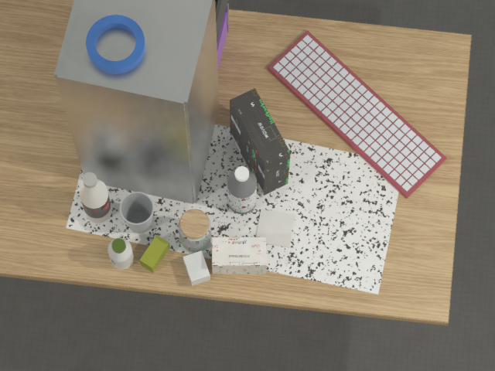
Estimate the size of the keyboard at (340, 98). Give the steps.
Real size ~ 43.3 cm
Opposite edges: (287, 49), (426, 178)
Apparent size = sqrt((426 - 287)**2 + (178 - 49)**2) = 190 px
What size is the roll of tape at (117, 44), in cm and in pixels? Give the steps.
Real size ~ 10.9 cm
Opposite edges: (86, 44), (145, 44)
Apparent size = 145 - 86 = 59 px
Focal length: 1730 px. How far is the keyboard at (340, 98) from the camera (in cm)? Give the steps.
Depth = focal length * real size / apparent size = 1730 * 43.3 / 190 = 394.3 cm
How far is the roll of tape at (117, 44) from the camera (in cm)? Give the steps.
Depth = focal length * real size / apparent size = 1730 * 10.9 / 59 = 319.6 cm
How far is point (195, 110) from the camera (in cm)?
337.2
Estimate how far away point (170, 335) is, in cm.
455.5
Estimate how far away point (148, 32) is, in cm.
323.7
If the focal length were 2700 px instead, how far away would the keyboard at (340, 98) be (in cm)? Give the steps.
Depth = focal length * real size / apparent size = 2700 * 43.3 / 190 = 615.3 cm
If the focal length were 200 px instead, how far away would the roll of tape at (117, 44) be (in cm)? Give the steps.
Depth = focal length * real size / apparent size = 200 * 10.9 / 59 = 36.9 cm
